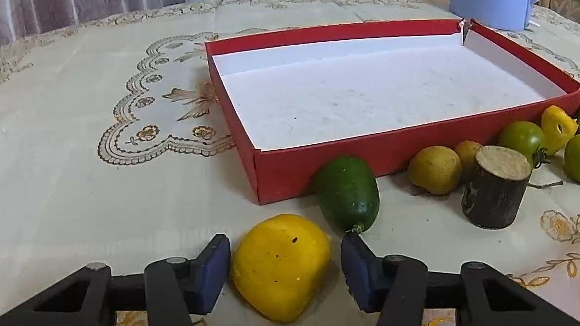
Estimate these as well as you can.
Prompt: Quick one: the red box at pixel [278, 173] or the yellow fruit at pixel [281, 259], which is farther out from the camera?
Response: red box

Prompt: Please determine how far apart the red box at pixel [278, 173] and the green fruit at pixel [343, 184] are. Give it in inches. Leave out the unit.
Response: 1.3

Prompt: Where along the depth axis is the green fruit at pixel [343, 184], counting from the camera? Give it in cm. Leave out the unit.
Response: 16.9

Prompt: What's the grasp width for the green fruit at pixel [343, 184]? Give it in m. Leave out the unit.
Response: 0.029

